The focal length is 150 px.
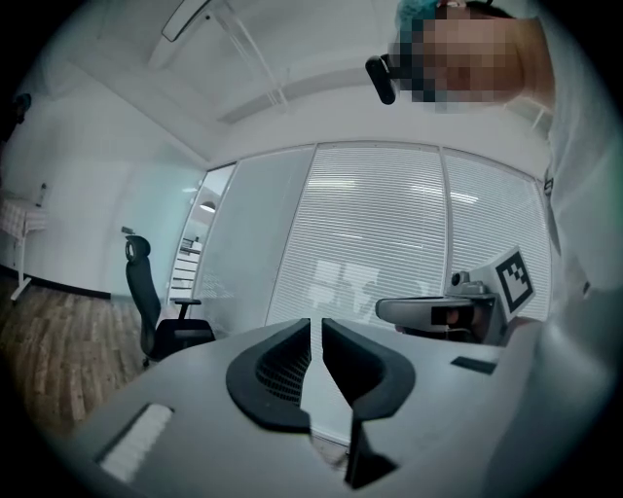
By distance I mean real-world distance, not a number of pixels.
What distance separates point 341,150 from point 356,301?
1235 millimetres

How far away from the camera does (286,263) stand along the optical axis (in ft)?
3.508

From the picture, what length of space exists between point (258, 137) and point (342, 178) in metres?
1.453

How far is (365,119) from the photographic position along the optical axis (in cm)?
112.2

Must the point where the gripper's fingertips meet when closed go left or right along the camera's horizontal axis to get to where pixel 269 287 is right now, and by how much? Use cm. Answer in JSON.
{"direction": "left", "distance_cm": 34.6}

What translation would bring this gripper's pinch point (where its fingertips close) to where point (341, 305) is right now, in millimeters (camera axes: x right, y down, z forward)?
(163, 299, 759)

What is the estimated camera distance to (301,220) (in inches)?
43.76

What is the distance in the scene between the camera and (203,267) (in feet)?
4.661

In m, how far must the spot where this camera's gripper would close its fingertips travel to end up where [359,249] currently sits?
0.855

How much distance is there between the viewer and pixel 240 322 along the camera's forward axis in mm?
1097

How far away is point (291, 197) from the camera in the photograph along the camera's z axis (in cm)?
119.8

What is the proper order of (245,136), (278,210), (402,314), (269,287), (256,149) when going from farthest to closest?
(245,136)
(256,149)
(278,210)
(269,287)
(402,314)

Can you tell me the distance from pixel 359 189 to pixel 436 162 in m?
0.673

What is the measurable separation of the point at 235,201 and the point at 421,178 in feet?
5.735

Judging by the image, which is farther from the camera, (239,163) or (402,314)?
(239,163)

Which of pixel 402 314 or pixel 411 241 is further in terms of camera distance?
pixel 411 241

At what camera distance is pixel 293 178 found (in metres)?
1.246

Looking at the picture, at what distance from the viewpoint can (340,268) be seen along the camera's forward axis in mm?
926

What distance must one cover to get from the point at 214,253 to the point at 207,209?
1289 mm

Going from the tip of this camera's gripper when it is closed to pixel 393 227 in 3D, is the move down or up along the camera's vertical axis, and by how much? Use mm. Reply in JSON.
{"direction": "up", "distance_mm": 196}

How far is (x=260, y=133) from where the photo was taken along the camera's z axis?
1.634 meters

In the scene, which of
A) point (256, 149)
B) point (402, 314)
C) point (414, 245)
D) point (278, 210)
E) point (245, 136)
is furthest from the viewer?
point (245, 136)

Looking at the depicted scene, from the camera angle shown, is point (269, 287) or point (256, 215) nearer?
point (269, 287)

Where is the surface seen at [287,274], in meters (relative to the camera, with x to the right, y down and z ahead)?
(-0.187, 0.186, 1.046)

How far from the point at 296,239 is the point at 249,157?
4.535 feet

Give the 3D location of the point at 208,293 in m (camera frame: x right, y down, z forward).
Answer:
(-1.091, 0.460, 1.311)

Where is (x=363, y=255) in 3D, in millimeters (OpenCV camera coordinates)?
(315, 38, 896)
